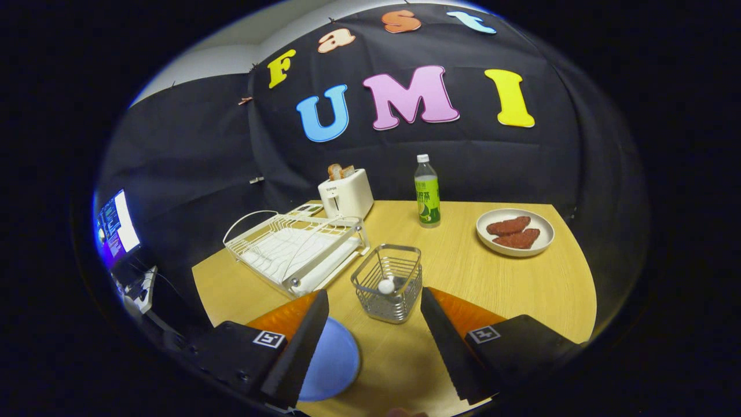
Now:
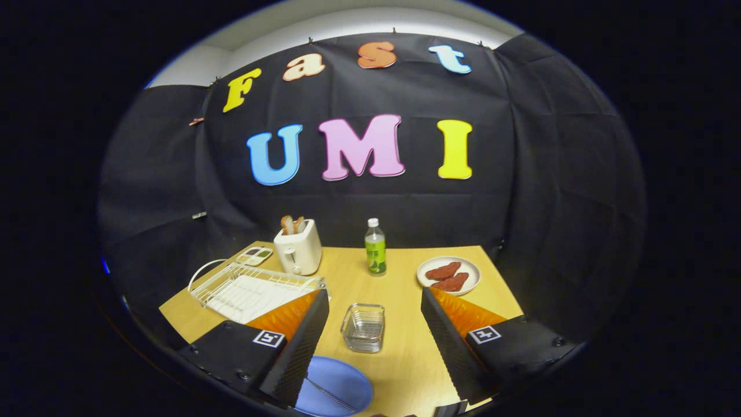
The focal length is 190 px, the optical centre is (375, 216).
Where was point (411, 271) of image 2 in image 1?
[470, 224]
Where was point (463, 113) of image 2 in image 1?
[508, 65]
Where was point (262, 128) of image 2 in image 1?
[309, 94]
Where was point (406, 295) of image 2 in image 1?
[460, 249]
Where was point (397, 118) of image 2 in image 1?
[440, 68]
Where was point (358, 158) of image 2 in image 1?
[408, 106]
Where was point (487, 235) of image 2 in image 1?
[560, 199]
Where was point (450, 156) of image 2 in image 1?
[507, 103]
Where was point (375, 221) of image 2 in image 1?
[425, 156]
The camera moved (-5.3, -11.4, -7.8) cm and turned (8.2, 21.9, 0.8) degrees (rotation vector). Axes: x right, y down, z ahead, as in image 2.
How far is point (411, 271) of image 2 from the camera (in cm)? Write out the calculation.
Match in image 1: (470, 224)
Lens distortion: too large to triangulate
Depth by eye ≈ 58.4 cm
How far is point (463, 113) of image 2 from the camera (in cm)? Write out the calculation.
Match in image 1: (508, 65)
Lens distortion: too large to triangulate
Depth by eye ≈ 64.7 cm
